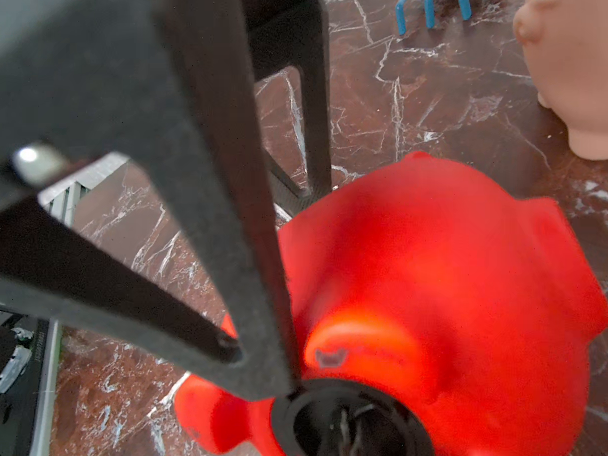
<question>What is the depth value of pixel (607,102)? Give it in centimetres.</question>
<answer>13.9 centimetres.</answer>
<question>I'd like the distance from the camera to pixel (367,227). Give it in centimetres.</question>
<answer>8.4 centimetres.</answer>
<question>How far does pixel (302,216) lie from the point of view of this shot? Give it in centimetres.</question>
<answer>10.7 centimetres.</answer>
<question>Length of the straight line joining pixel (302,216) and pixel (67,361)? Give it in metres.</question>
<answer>0.301 metres.</answer>
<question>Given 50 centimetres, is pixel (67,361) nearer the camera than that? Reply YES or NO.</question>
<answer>YES.</answer>
